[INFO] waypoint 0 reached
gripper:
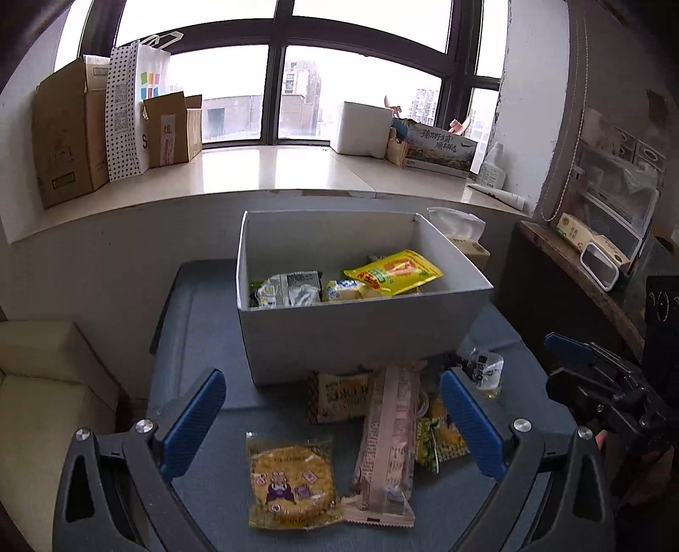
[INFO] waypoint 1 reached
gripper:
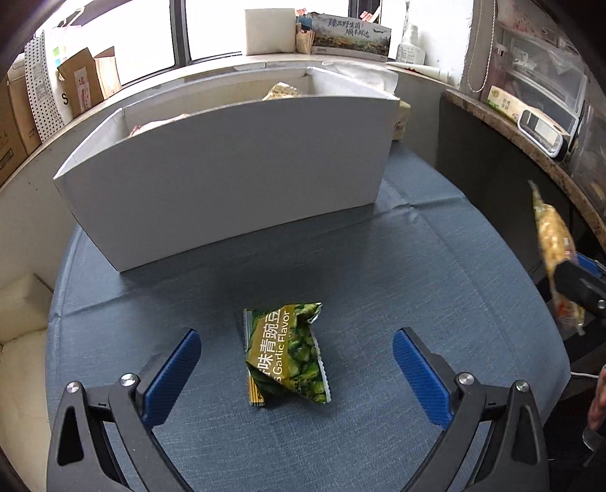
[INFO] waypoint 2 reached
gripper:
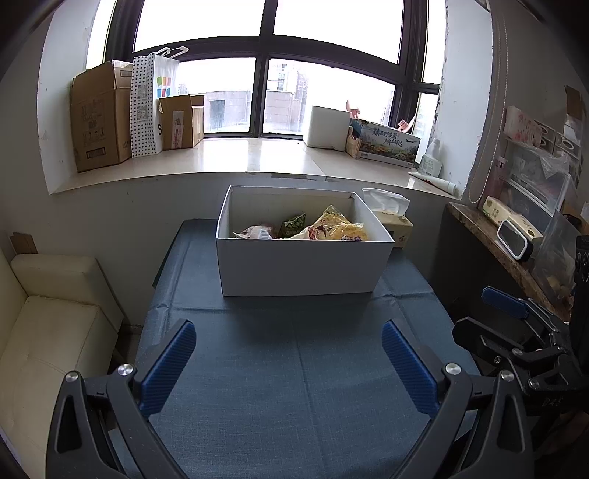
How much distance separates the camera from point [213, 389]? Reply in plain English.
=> The image puts point [213, 389] at a depth of 24.8 cm.
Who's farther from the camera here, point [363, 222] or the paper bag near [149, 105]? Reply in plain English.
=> Of point [363, 222] and the paper bag near [149, 105], the more remote from the camera is the paper bag near [149, 105].
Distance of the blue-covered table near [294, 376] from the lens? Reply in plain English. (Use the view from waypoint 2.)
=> From where the picture was taken, the blue-covered table near [294, 376] is about 28.1 cm away.
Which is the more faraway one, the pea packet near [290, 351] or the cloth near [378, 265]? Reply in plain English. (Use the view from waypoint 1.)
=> From the camera's viewpoint, the farther of the pea packet near [290, 351] and the cloth near [378, 265] is the cloth.
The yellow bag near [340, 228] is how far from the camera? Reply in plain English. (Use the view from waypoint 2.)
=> Judging by eye, the yellow bag near [340, 228] is 41.9 cm from the camera.
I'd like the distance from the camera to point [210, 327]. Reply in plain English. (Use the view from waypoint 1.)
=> The camera is separated from point [210, 327] by 15.9 cm.
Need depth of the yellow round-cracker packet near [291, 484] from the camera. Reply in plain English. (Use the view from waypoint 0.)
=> The yellow round-cracker packet near [291, 484] is at a depth of 18.3 cm.
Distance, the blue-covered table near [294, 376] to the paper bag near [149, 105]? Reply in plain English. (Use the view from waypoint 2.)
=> From the blue-covered table near [294, 376] to the paper bag near [149, 105] it is 87.7 cm.
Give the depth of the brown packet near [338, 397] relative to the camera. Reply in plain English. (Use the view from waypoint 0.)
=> Along the camera's viewing axis, the brown packet near [338, 397] is 26.2 cm out.
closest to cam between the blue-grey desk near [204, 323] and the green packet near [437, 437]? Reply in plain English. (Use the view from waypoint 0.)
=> From the camera's viewpoint, the closer of the blue-grey desk near [204, 323] and the green packet near [437, 437] is the green packet.
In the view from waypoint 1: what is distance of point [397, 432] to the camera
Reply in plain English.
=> Point [397, 432] is at a depth of 11.4 cm.
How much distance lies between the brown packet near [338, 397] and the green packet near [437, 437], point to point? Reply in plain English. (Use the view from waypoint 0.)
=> Straight-line distance, the brown packet near [338, 397] to the green packet near [437, 437]: 11.9 cm.
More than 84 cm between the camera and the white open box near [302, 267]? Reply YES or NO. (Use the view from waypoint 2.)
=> NO
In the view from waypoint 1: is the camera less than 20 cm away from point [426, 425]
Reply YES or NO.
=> YES
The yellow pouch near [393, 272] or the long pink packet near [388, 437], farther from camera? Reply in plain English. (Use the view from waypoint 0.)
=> Depth comparison of the yellow pouch near [393, 272] and the long pink packet near [388, 437]: the farther is the yellow pouch.
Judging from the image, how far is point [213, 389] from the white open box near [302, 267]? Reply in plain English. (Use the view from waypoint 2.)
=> The real-world distance between point [213, 389] and the white open box near [302, 267] is approximately 22.5 cm.
